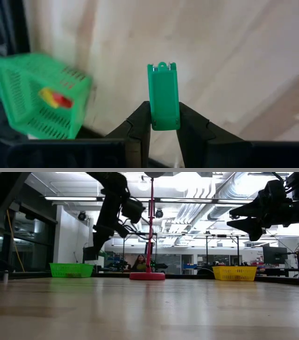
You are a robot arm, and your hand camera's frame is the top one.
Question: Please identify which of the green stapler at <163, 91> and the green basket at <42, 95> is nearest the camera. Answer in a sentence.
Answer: Pretty sure it's the green stapler.

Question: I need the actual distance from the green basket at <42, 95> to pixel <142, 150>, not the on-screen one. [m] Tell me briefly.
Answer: Best guess: 0.267 m.

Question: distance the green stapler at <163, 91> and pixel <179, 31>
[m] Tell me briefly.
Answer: Around 0.103 m.

